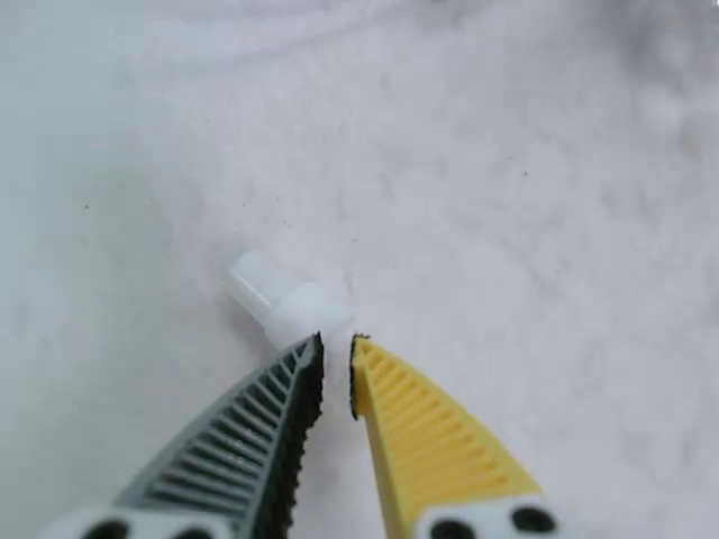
The depth of the spot at pixel (536, 372) is 14.9 cm.
Of the spot at pixel (52, 264) and the spot at pixel (612, 340), nearest the camera position is the spot at pixel (612, 340).
The spot at pixel (21, 243) sits 19.6 cm from the camera.
The distance between the camera and the spot at pixel (189, 186) comes out to 18.4 cm.
The spot at pixel (153, 137) has a depth from the camera of 19.1 cm.
